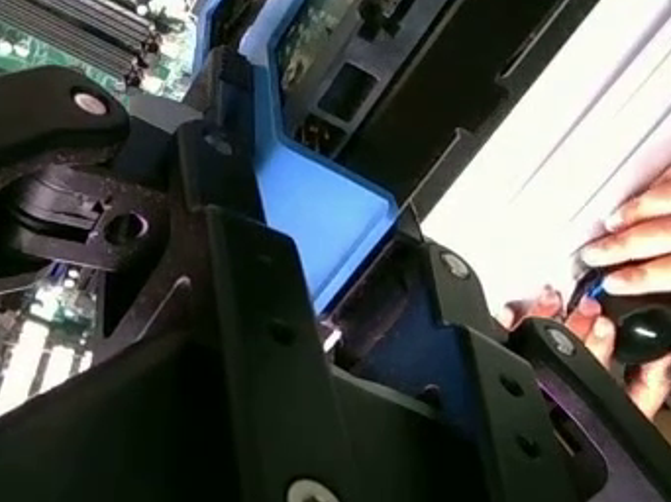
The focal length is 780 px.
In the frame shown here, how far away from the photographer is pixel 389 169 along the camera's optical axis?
0.142 metres

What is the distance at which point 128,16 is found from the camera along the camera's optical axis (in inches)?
14.39

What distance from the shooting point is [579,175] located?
47.1cm

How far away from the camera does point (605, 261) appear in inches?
18.88

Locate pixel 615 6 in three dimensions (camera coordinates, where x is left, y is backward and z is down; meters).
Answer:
(-0.144, -0.413, -0.128)

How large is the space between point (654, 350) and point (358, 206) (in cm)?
40.1

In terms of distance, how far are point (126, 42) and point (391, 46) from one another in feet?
0.893

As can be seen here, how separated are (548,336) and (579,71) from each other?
1.109 feet

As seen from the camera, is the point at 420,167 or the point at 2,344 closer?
the point at 420,167

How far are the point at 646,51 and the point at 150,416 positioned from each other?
1.372 ft

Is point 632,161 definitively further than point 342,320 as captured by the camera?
Yes

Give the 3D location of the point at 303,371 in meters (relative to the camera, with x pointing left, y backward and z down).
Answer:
(0.004, -0.081, 0.012)

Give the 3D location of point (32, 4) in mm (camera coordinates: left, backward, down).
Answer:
(148, -356, -120)

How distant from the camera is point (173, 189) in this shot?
108 millimetres

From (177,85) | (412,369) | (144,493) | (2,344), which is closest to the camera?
(144,493)

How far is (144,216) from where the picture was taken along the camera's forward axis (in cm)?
10.9

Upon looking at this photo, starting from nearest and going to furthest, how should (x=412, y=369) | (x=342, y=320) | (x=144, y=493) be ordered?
(x=144, y=493) < (x=412, y=369) < (x=342, y=320)

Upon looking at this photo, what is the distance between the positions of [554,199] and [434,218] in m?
0.071

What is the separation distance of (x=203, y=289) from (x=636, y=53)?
0.401 meters

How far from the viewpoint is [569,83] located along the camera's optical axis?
43.6 centimetres

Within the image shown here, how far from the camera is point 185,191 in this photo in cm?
10.4

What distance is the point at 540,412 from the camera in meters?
0.100

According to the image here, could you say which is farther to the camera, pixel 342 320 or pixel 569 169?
pixel 569 169
